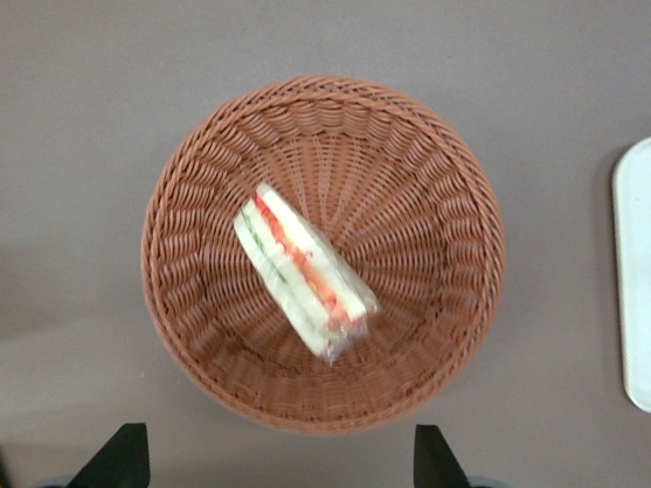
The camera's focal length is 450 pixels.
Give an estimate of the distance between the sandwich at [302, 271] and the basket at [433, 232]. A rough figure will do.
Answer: 14 cm
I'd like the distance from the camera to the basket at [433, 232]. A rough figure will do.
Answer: 40 cm
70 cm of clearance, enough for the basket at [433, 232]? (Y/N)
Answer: Y
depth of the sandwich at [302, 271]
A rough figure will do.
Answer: 32 cm
